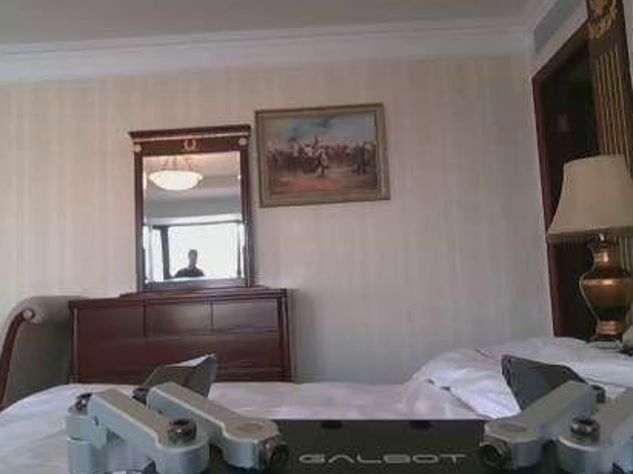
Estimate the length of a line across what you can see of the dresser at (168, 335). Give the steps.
True span ≈ 111.4 cm
Endpoints: (73, 337), (289, 333)
Apparent span = √((289 − 73)² + (337 − 333)²) = 216 px
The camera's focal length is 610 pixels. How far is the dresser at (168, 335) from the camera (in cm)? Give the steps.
Distance = focal length × true span ÷ apparent span = 610 × 111.4 ÷ 216 = 314.6 cm
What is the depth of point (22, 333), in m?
2.90
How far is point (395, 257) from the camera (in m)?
3.62
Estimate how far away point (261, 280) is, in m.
3.60
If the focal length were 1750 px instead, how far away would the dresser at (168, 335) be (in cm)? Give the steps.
Distance = focal length × true span ÷ apparent span = 1750 × 111.4 ÷ 216 = 902.5 cm
